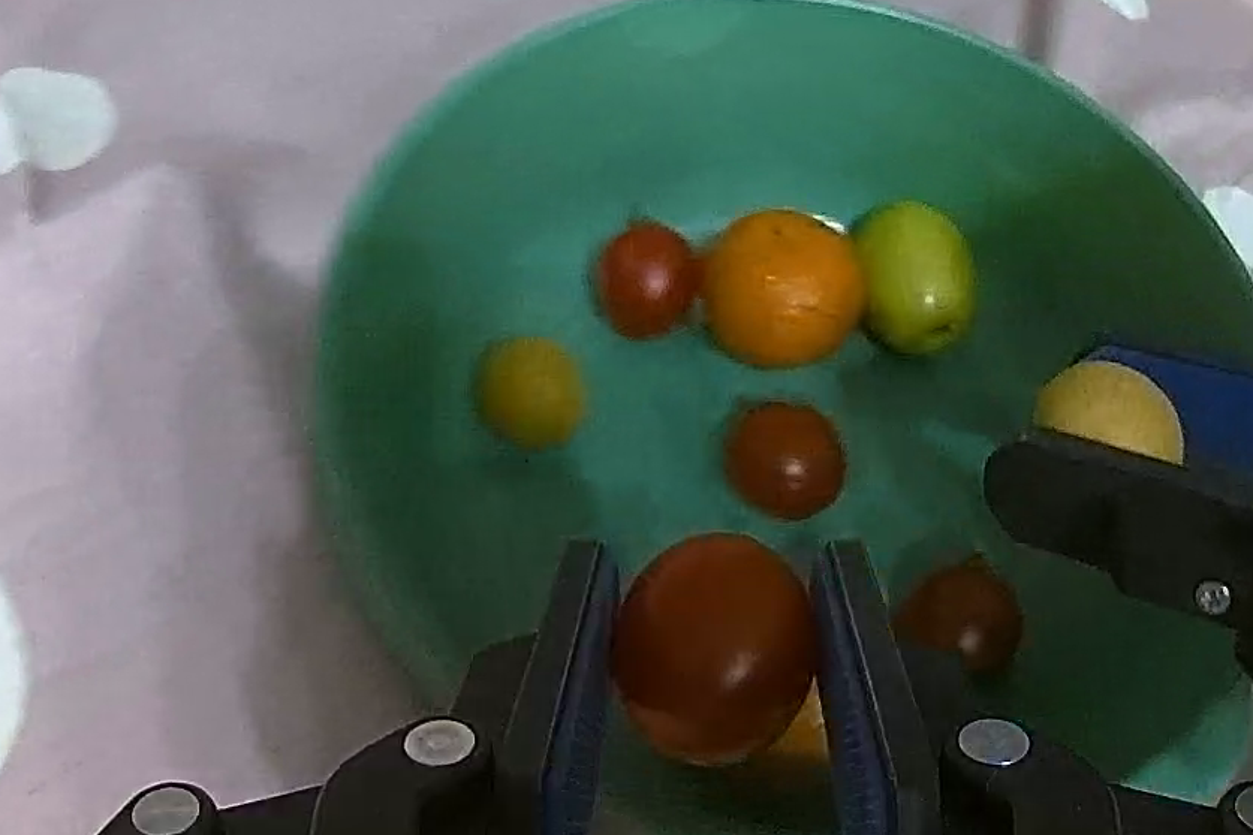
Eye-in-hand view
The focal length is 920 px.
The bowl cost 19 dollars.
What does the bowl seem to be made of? It seems to be made of plastic.
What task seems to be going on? Grippers seem to be moving small round fruits into or out of a bowl.
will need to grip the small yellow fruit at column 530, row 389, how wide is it 28 mm
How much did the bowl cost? The bowl cost 19 dollars.
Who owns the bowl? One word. Unknown
